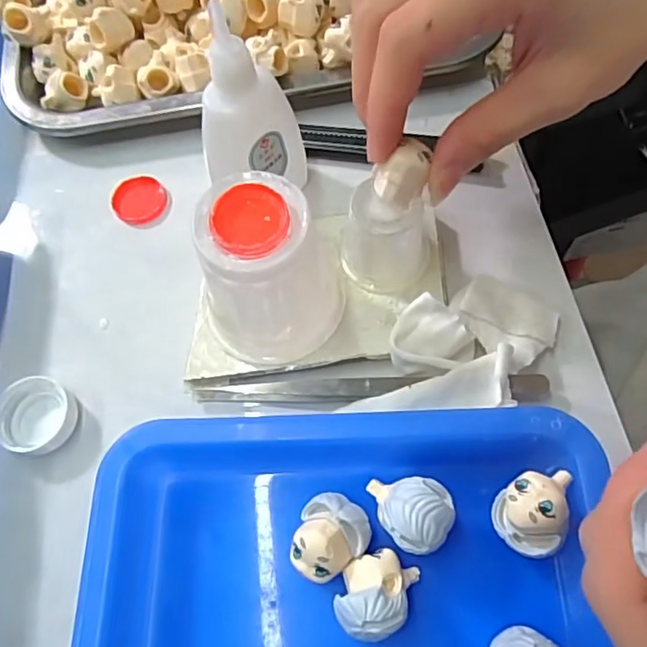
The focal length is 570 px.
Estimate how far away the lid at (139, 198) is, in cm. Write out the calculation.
Endpoints: (110, 201), (169, 201)
Real size ~ 2.9 cm
Size in the image = 169 - 110 = 59 px
Depth = focal length * real size / size in the image = 570 * 2.9 / 59 = 28.0 cm
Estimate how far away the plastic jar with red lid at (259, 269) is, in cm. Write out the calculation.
Endpoints: (266, 172), (266, 366)
Real size ~ 7.4 cm
Size in the image = 366 - 172 = 194 px
Depth = focal length * real size / size in the image = 570 * 7.4 / 194 = 21.7 cm
